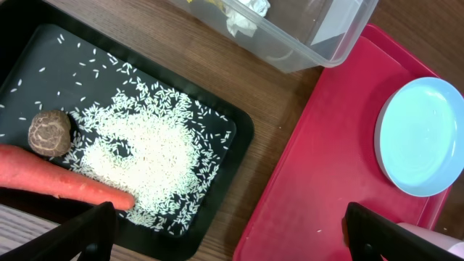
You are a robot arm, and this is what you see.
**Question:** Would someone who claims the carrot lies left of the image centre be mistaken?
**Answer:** no

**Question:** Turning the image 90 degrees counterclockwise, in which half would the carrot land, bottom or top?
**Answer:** bottom

